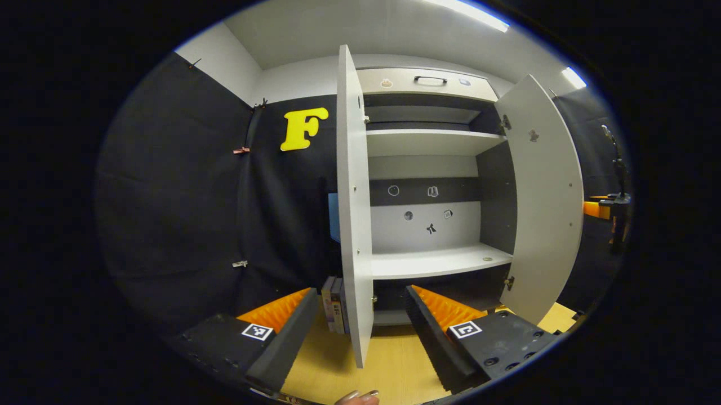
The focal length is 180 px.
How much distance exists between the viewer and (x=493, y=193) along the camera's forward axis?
569 millimetres

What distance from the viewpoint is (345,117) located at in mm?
215

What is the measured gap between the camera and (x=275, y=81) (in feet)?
3.307

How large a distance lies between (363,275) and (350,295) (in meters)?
0.066

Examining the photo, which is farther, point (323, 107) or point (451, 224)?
point (323, 107)

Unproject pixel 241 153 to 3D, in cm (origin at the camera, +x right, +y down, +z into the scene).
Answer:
(-68.4, -33.8, 84.7)

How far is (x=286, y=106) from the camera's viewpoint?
95.4 cm

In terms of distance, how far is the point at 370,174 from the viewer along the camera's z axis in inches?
29.47

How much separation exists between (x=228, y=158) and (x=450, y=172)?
1094mm

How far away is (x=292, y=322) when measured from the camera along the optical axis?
0.084 m

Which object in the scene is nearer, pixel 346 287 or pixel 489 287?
pixel 346 287

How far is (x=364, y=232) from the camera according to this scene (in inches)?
12.10

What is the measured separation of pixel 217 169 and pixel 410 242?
0.991m

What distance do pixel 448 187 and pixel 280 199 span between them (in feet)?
2.730

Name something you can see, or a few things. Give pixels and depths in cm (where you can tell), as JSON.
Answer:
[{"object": "grey cabinet", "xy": [428, 168], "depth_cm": 71.5}, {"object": "wooden table", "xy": [394, 365]}]

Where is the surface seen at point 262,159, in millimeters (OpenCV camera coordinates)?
(-557, -296, 893)

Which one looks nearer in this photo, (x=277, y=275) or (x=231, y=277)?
(x=231, y=277)

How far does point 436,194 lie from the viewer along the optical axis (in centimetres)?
70.9
